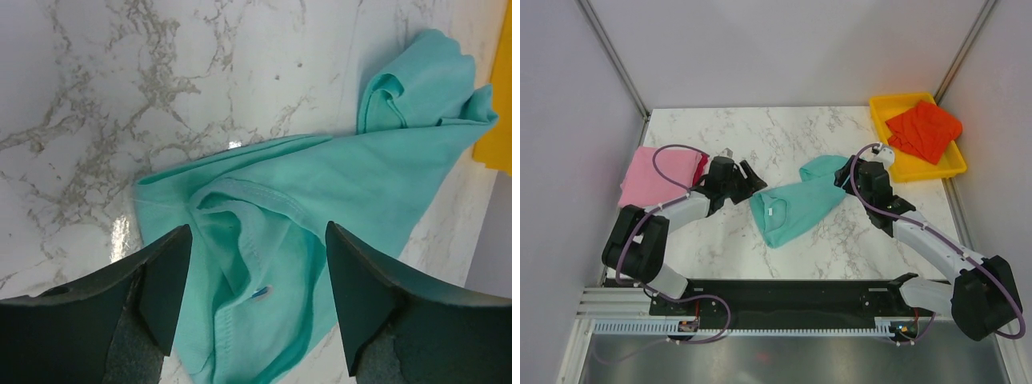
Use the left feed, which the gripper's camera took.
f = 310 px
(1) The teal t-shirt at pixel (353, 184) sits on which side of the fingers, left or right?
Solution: right
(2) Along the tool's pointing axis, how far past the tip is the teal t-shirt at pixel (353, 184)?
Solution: approx. 90 mm
